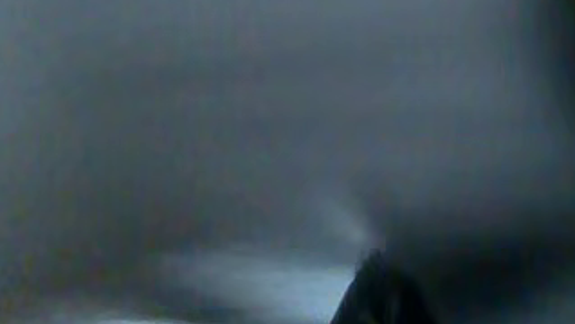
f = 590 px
Give the depth of pixel x=85, y=245 relative to the camera. Report lengths in inches.
=> The distance from the camera to pixel x=85, y=245 is 4.9 inches.
is pixel x=2, y=105 more distant from the lens than pixel x=325, y=225
Answer yes or no.
=> Yes
In this picture, how far from the camera is pixel x=27, y=9 in inches?
=> The distance between the lens and pixel x=27, y=9 is 4.0 inches.
Pixel x=332, y=80 is how far from the camera in inches?
=> In this image, the depth of pixel x=332, y=80 is roughly 3.2 inches.
Give the depth of pixel x=276, y=67 relative to the camera. Report lengths in inches.
=> Along the camera's viewing axis, pixel x=276, y=67 is 3.4 inches out.
what depth is pixel x=307, y=108 at
Report lengths in inches.
=> The range from the camera to pixel x=307, y=108 is 3.4 inches.
